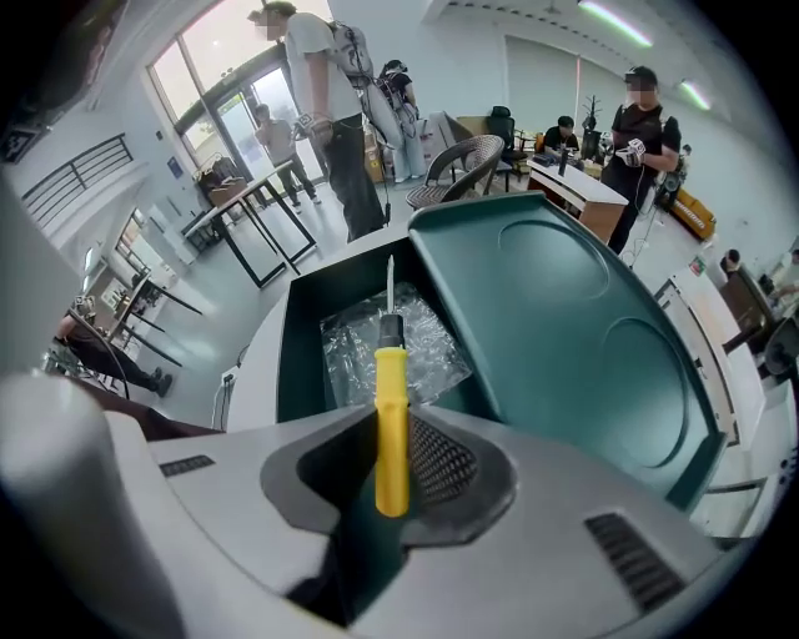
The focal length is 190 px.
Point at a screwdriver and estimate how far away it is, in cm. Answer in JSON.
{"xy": [390, 419], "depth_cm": 9.0}
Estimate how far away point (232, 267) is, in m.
1.97
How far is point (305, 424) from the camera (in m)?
0.07
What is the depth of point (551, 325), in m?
0.08
